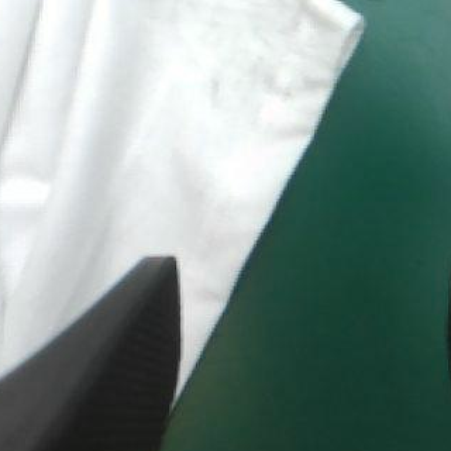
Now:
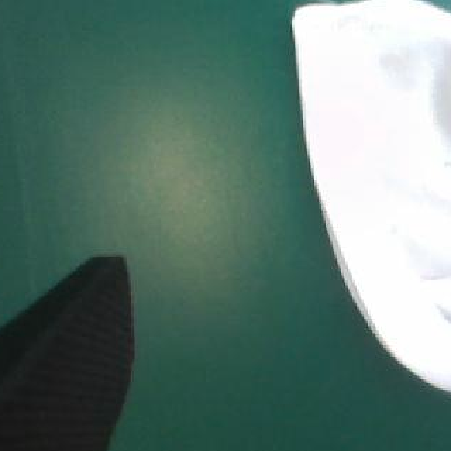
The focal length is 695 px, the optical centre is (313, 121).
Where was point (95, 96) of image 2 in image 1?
out of view
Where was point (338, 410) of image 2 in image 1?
out of view
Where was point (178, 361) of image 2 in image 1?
out of view
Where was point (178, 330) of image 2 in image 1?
out of view
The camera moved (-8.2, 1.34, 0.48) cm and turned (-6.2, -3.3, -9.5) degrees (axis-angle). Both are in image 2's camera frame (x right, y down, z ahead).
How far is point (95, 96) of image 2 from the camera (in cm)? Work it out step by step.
Match in image 1: out of view, so can't triangulate
Estimated depth ≈ 26.9 cm
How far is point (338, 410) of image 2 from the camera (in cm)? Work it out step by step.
Match in image 1: out of view, so can't triangulate
Estimated depth ≈ 26.8 cm
